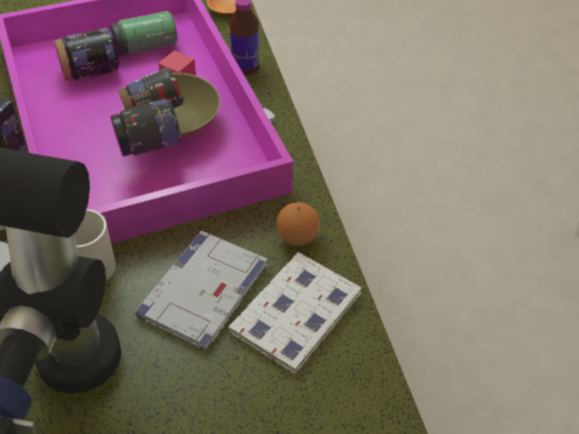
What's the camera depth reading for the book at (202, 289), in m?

1.20 m

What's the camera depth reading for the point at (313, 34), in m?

2.73 m

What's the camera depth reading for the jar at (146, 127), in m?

1.30 m

